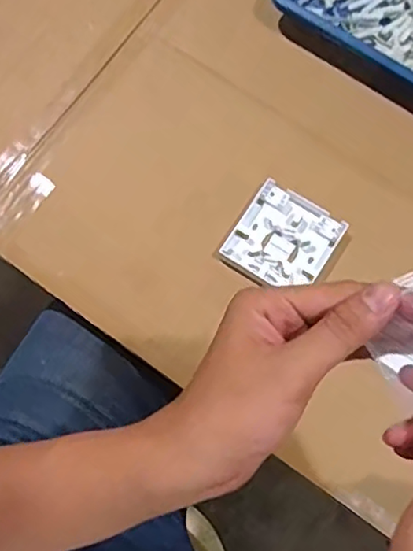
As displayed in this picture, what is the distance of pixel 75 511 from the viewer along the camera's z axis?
30.2 centimetres

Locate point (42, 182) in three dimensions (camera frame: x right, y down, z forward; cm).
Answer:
(-15.6, -8.7, 58.0)

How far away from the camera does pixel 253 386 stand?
0.896 ft

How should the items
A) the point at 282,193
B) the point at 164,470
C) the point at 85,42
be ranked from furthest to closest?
the point at 85,42 → the point at 282,193 → the point at 164,470

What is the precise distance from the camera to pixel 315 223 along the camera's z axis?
1.809 feet

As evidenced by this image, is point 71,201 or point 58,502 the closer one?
point 58,502

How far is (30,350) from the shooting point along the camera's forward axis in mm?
550

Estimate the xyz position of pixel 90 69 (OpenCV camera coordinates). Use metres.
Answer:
(-0.115, -0.202, 0.614)

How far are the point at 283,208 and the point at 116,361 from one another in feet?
0.68

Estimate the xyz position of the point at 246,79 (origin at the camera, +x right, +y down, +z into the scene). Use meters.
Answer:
(0.040, -0.191, 0.608)

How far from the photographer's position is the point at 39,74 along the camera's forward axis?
610 millimetres

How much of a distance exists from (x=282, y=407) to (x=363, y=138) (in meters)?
0.39

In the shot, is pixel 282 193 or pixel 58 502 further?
pixel 282 193

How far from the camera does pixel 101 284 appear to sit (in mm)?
558

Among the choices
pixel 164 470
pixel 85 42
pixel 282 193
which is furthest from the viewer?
pixel 85 42

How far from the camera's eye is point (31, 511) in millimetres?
303

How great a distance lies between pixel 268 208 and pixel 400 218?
127mm

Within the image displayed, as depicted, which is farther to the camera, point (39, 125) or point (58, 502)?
point (39, 125)

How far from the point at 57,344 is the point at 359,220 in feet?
1.00

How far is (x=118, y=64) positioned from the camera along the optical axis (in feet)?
2.02

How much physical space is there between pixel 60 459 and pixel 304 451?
0.816 ft

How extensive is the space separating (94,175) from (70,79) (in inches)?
4.13

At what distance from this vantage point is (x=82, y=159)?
58.5cm
